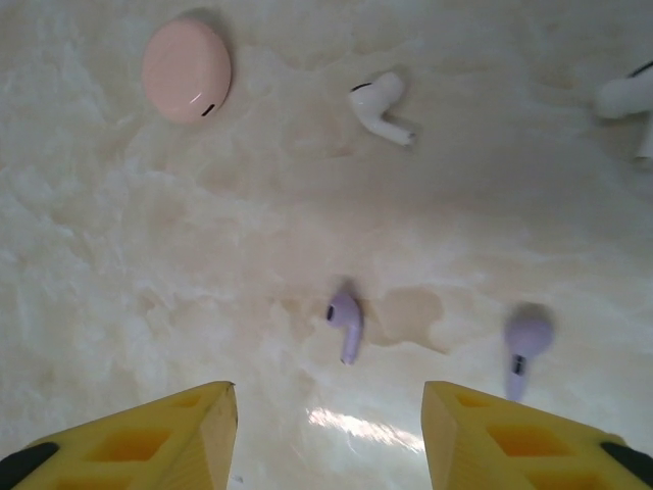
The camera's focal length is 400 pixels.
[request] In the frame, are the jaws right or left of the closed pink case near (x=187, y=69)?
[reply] right
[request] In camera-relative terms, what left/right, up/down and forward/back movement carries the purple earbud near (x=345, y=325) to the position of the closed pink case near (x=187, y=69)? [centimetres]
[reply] left by 7.4, then up by 11.9, then forward by 1.1
